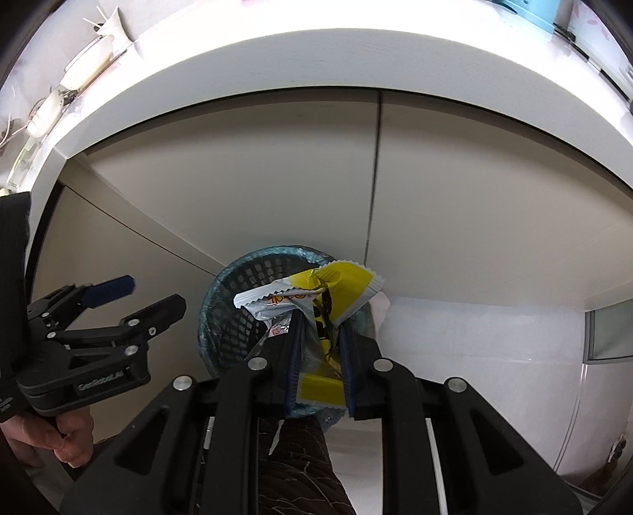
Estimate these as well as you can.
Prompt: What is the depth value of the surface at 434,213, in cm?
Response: Approximately 23.4 centimeters

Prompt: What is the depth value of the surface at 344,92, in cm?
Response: Approximately 12.4 centimeters

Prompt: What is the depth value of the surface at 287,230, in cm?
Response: Approximately 35.9 centimeters

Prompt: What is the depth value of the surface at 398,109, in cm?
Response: Approximately 12.8 centimeters

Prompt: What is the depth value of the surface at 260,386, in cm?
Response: Approximately 6.8 centimeters

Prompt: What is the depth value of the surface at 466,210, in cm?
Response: Approximately 21.4 centimeters

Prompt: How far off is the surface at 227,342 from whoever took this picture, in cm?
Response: Approximately 39.1 centimeters

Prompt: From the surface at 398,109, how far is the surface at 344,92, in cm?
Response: Approximately 3.5 centimeters

